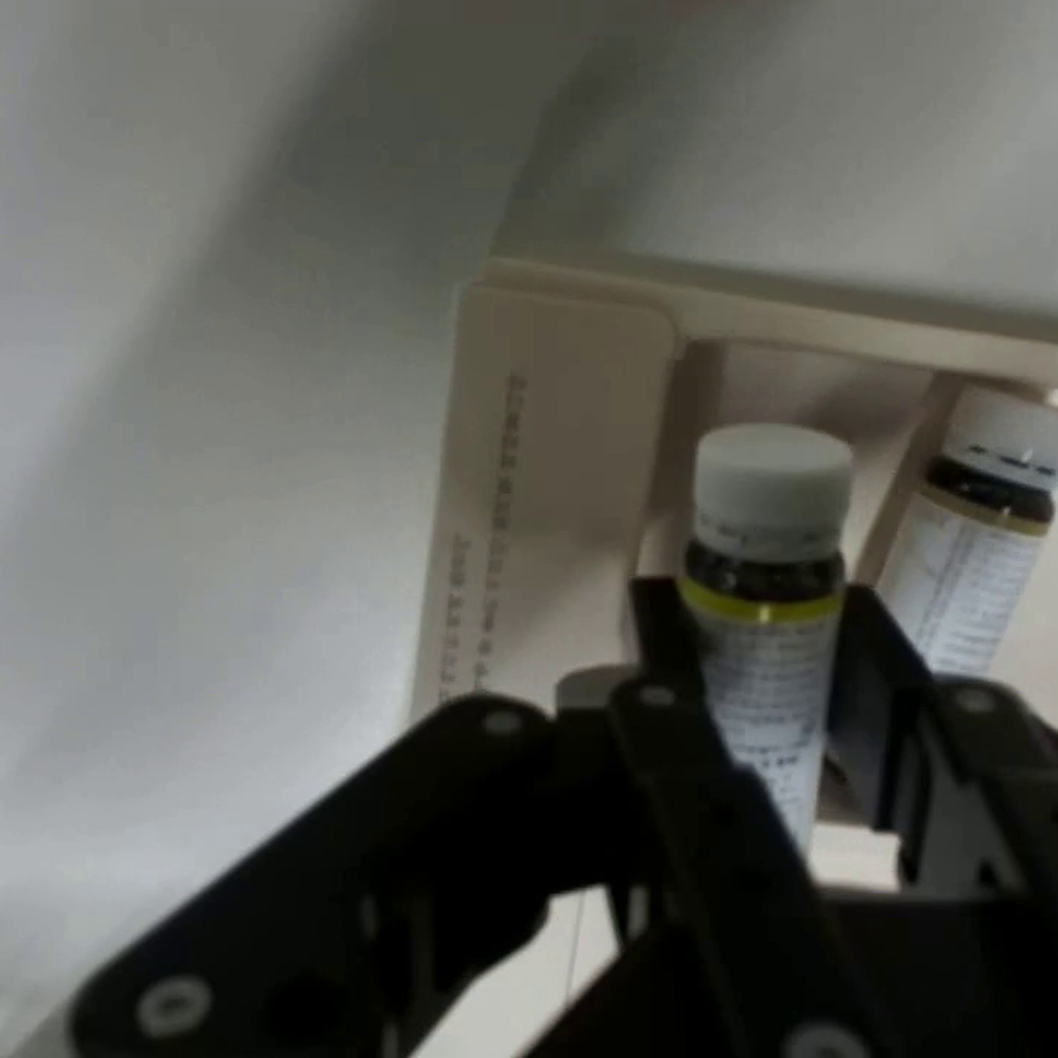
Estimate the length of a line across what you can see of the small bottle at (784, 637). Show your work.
Actual span ≈ 2.0 cm
Edges: (696, 626), (836, 644)
Apparent span = √((836 − 696)² + (644 − 626)²) = 141 px
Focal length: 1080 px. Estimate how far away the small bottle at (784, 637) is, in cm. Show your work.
Distance = focal length × actual span / apparent span = 1080 × 2.0 / 141 = 15.3 cm
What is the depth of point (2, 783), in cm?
21.5
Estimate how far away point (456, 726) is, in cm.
11.8
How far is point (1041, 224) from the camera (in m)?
0.197
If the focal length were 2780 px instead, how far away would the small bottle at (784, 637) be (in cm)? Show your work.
Distance = focal length × actual span / apparent span = 2780 × 2.0 / 141 = 39.4 cm
